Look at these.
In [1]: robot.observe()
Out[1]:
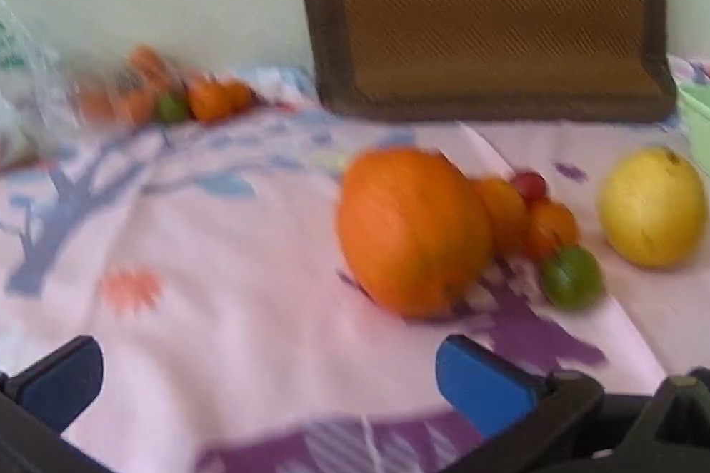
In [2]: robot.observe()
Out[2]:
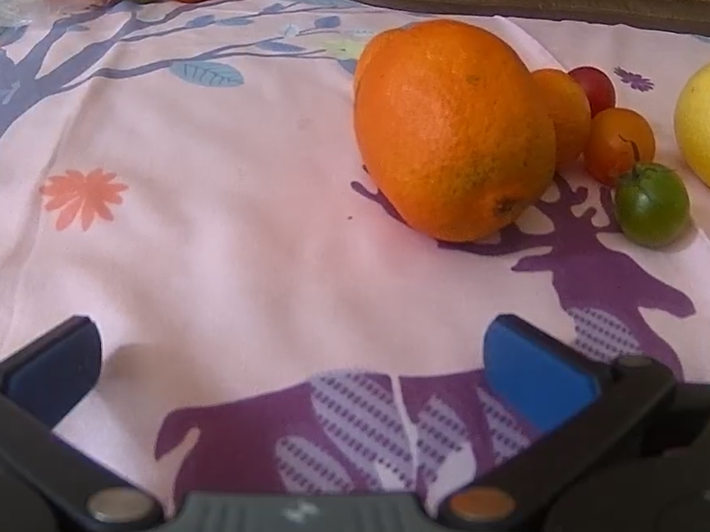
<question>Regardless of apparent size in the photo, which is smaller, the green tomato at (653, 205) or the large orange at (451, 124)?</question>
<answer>the green tomato</answer>
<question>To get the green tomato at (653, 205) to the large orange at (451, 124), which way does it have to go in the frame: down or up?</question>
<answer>up</answer>
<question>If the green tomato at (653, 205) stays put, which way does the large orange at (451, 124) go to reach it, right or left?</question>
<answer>right</answer>
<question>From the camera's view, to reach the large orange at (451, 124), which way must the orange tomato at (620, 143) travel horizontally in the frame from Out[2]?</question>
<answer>left</answer>
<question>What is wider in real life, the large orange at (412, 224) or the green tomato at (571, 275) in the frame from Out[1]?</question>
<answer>the large orange</answer>
